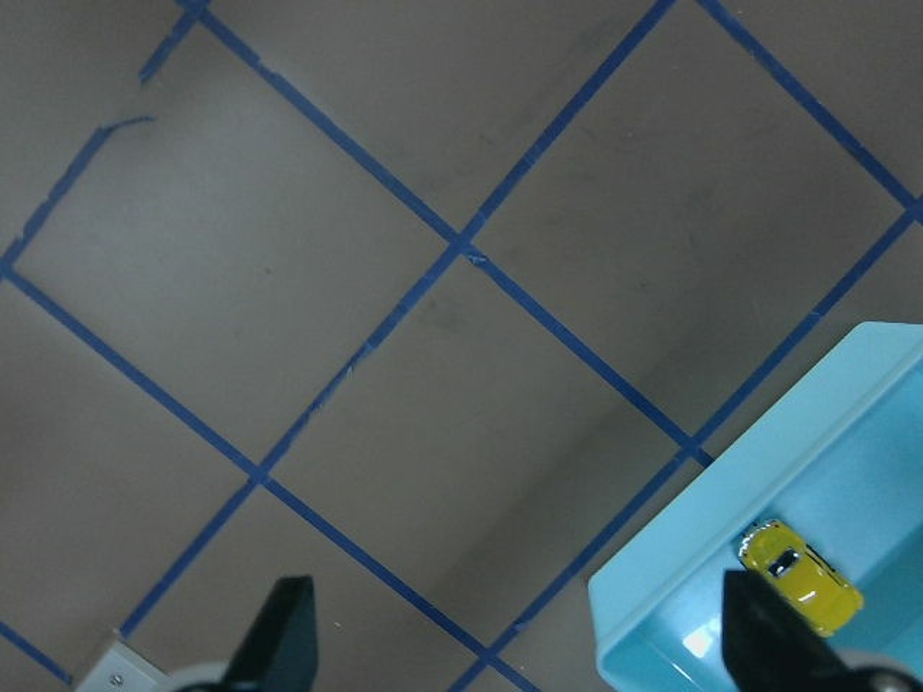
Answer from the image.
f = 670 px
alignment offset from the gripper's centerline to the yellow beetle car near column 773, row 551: right by 21.9 cm and down by 12.8 cm
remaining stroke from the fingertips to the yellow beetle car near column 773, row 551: 33.1 cm
